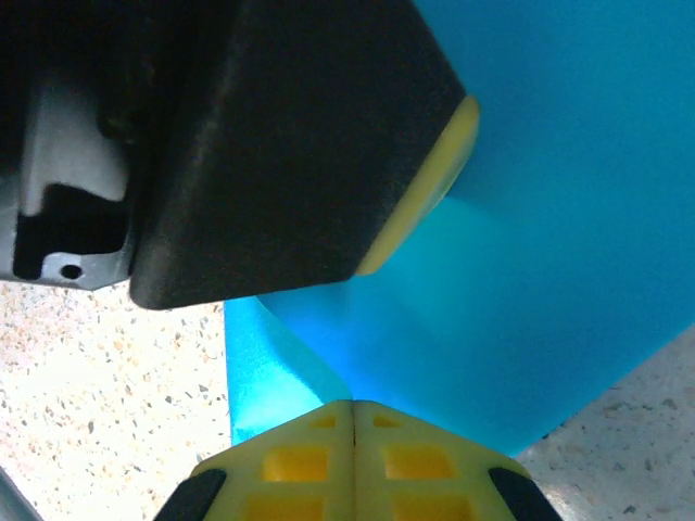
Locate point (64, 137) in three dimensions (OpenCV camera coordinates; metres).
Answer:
(-0.033, -0.015, 0.049)

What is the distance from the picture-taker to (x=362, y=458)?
67mm

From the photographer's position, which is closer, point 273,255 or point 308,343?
point 273,255

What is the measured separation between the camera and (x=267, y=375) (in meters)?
0.13

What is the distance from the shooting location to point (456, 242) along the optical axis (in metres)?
0.10

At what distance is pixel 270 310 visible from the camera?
0.13 meters

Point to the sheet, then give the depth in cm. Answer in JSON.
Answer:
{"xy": [565, 217], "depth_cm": 9.2}

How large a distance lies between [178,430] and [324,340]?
0.232 feet

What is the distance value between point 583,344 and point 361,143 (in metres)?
0.07

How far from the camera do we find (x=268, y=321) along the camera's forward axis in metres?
0.13

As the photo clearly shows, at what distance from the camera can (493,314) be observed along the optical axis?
101mm

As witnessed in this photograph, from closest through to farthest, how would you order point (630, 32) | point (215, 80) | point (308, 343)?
point (215, 80)
point (630, 32)
point (308, 343)

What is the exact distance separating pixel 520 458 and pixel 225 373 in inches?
3.54

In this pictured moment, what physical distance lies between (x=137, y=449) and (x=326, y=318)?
100 millimetres

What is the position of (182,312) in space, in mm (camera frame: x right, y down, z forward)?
(-56, 16, 143)

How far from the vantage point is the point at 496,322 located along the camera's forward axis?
0.329ft

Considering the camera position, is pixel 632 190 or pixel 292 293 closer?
pixel 632 190

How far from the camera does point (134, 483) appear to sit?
0.16 m
